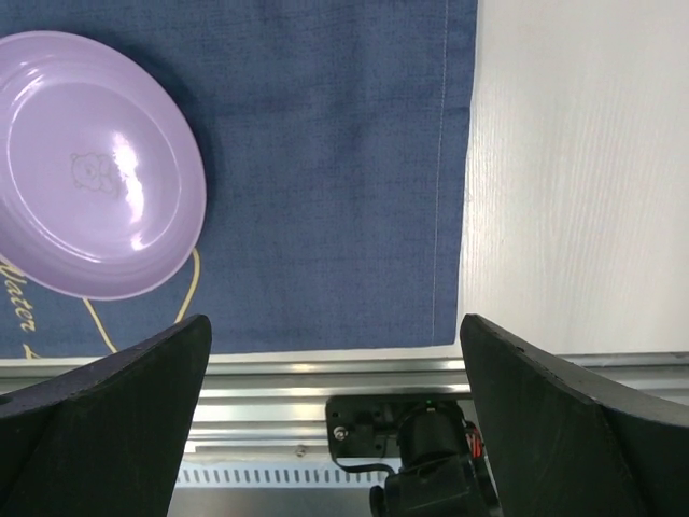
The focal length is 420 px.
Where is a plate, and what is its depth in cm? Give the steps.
Position in the image: (103, 180)
Edge pixels: (102, 44), (102, 298)
Size in pixels = 298 − 44 = 254 px
True size ≈ 19.4 cm
Depth = focal length × true size ÷ size in pixels = 420 × 19.4 ÷ 254 = 32.1 cm
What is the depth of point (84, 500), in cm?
7.6
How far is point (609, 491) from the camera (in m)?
0.068
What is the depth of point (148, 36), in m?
0.298
